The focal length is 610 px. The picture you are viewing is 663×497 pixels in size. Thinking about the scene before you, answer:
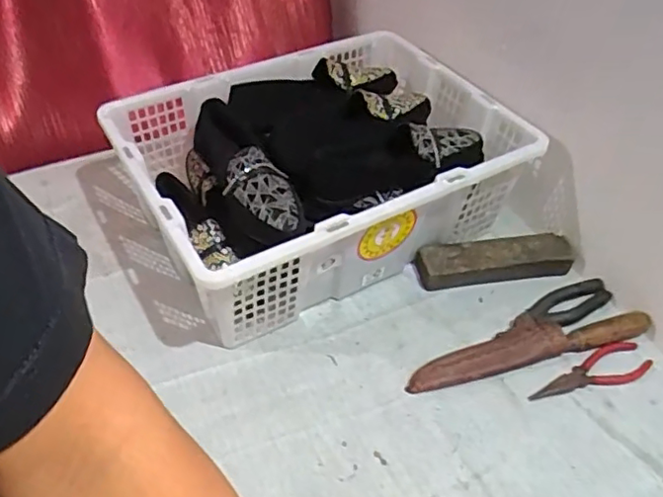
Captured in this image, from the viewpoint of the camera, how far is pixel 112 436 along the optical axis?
0.827 ft

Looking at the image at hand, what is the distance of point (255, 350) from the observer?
721mm

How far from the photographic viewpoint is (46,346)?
233mm

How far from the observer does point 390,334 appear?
74.9cm

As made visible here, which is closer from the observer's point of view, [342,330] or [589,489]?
[589,489]

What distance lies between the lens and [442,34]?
1144 mm

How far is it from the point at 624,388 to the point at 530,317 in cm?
12.4

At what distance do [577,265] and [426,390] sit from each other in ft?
0.883

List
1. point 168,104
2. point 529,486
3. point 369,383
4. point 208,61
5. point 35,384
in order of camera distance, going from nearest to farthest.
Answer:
point 35,384
point 529,486
point 369,383
point 168,104
point 208,61

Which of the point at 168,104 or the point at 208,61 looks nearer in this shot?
the point at 168,104

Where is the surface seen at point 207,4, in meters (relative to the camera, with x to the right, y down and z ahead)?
(-0.210, -0.414, 1.022)

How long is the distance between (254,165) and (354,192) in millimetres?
136

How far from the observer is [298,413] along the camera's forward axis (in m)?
0.667

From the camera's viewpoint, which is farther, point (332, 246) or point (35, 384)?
point (332, 246)

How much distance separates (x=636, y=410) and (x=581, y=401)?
5.7 centimetres

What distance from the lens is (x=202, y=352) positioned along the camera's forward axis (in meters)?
0.719

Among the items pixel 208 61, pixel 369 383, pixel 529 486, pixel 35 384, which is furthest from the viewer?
pixel 208 61

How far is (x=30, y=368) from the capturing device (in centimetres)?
22.9

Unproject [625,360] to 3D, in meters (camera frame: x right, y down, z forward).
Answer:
(0.333, 0.127, 0.724)

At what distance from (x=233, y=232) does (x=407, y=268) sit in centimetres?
23.7

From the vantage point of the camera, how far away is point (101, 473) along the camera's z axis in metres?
0.249

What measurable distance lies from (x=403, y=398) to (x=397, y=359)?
5.0 centimetres

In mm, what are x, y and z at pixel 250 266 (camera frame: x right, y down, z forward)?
(-80, 18, 600)
